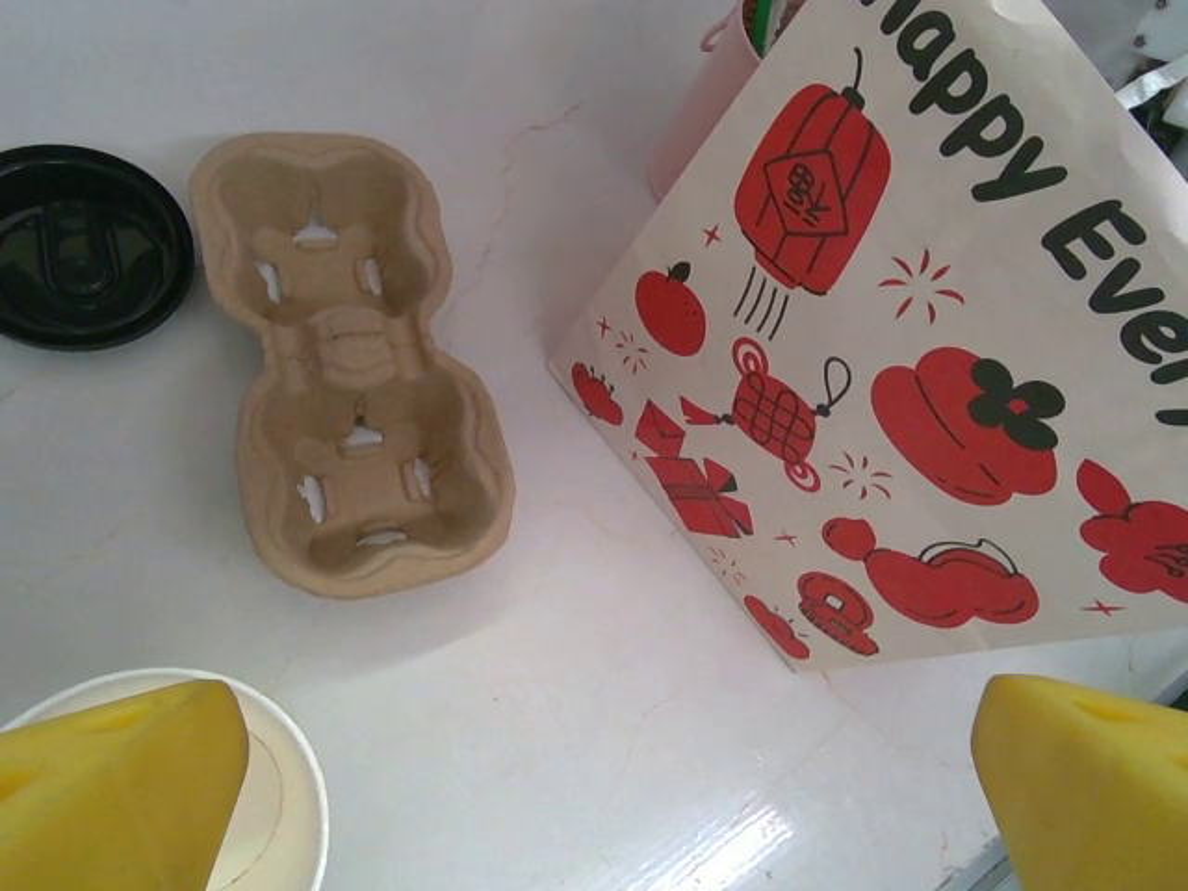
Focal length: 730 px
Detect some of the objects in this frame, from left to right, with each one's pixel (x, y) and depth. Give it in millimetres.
- black plastic lid: [95, 253], 316 mm
- white paper bowl: [277, 832], 268 mm
- brown cardboard cup carrier: [372, 461], 335 mm
- pink cup: [732, 62], 368 mm
- paper bag: [901, 353], 228 mm

